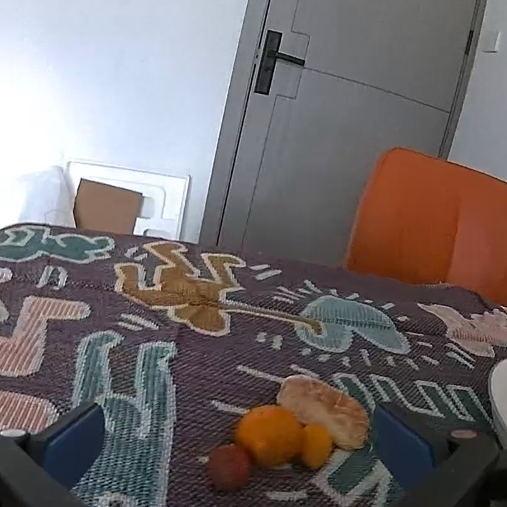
Taking the patterned cloth located at (30, 323) as reference, the orange fruit located at (269, 431) appears on the right side in the photo.
Toward the patterned cloth located at (30, 323), the orange fruit located at (269, 431) must move in the image in this vertical direction: up.
